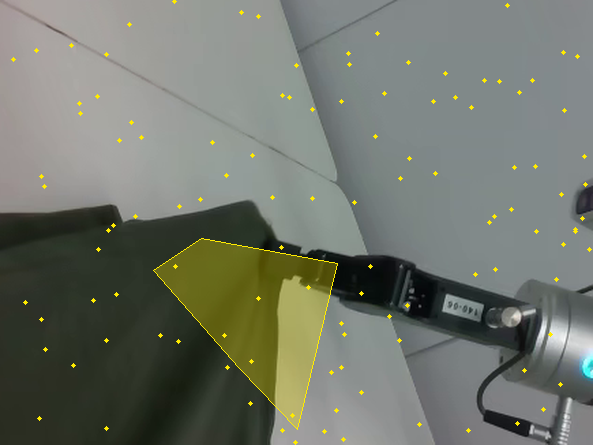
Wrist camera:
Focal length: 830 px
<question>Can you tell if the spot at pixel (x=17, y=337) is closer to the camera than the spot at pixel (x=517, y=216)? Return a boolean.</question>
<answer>True</answer>
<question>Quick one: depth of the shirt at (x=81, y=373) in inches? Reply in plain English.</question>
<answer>I'd say 13.6 inches.</answer>
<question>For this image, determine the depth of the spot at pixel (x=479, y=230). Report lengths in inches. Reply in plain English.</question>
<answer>About 33.7 inches from the camera.</answer>
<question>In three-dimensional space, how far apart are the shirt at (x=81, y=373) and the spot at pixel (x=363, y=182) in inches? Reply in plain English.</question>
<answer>That's roughly 23.8 inches.</answer>
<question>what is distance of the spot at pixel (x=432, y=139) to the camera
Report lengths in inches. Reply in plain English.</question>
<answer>Approximately 35.0 inches.</answer>
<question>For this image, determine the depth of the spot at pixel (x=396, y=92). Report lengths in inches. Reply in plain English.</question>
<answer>About 35.9 inches from the camera.</answer>
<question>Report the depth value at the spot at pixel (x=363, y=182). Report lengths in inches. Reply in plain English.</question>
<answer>36.1 inches from the camera.</answer>
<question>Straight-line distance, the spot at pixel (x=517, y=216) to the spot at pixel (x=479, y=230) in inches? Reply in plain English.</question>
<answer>Estimated: 1.6 inches.</answer>
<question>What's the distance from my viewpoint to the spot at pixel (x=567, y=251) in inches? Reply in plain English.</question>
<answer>Looks like 32.2 inches.</answer>
